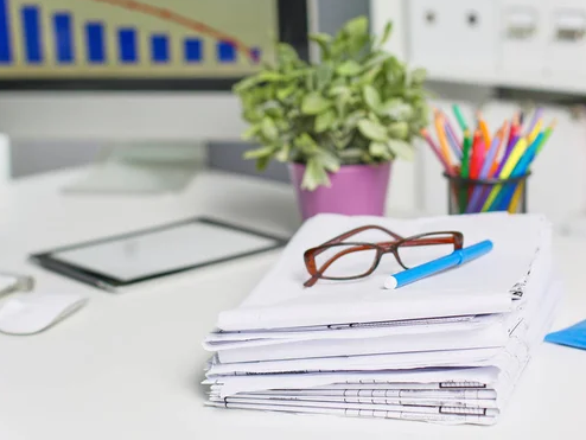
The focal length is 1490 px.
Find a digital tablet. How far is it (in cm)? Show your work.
Position in the image: (154, 253)
Edge pixels: (36, 262), (282, 238)
Apparent size = sqrt((282 - 36)**2 + (262 - 238)**2) = 247 px
Real size ~ 25.9 cm
Distance = focal length * real size / apparent size = 1490 * 25.9 / 247 = 156.2 cm
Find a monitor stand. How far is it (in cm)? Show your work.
Position in the image: (142, 170)
Edge pixels: (63, 189), (204, 158)
Apparent size = sqrt((204 - 63)**2 + (189 - 158)**2) = 144 px
Real size ~ 19.2 cm
Distance = focal length * real size / apparent size = 1490 * 19.2 / 144 = 198.7 cm
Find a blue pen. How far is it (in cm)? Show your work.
Position in the image: (439, 265)
Edge pixels: (384, 286), (492, 244)
Apparent size = sqrt((492 - 384)**2 + (286 - 244)**2) = 116 px
Real size ~ 9.4 cm
Distance = focal length * real size / apparent size = 1490 * 9.4 / 116 = 120.7 cm
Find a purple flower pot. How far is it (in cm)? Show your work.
Position in the image: (344, 191)
Edge pixels: (297, 193), (386, 187)
Apparent size = sqrt((386 - 297)**2 + (193 - 187)**2) = 89 px
Real size ~ 9.2 cm
Distance = focal length * real size / apparent size = 1490 * 9.2 / 89 = 154.0 cm
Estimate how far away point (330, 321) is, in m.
1.15
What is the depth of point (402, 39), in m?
1.87
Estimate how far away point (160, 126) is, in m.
1.84
